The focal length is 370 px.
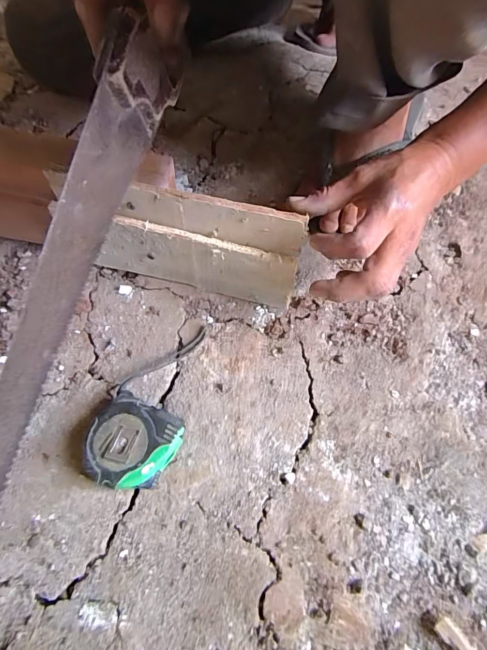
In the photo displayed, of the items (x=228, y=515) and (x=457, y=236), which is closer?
(x=228, y=515)

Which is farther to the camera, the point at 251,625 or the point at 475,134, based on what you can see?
the point at 475,134

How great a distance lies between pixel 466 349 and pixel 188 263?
304mm

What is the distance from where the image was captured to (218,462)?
330 mm

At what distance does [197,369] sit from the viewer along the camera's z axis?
36.2cm

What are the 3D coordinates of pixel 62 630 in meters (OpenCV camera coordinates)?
(-0.130, 0.219, 0.268)

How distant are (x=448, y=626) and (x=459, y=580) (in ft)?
0.119

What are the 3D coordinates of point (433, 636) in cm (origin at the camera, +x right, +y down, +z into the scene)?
(14.8, 24.3, 29.2)

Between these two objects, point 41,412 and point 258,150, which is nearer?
point 41,412

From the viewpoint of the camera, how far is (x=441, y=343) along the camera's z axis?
0.392 metres

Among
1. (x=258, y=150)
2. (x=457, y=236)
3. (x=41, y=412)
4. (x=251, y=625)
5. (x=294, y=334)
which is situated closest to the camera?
(x=251, y=625)

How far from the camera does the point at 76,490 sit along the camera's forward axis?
0.306 metres

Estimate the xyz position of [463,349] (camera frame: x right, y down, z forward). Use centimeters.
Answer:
(23.2, 2.6, 39.3)

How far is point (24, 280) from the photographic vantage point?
41.1 centimetres

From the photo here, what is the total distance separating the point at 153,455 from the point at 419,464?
0.242 metres

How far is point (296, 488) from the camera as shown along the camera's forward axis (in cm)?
32.6

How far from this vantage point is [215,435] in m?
0.337

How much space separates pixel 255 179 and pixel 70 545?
439 millimetres

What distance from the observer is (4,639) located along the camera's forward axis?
265 mm

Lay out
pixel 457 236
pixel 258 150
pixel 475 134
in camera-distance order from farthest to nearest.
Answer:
pixel 258 150 > pixel 457 236 > pixel 475 134

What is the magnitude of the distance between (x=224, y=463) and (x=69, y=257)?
0.213 m

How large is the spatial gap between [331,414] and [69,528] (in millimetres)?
242

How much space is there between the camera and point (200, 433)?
0.337 metres
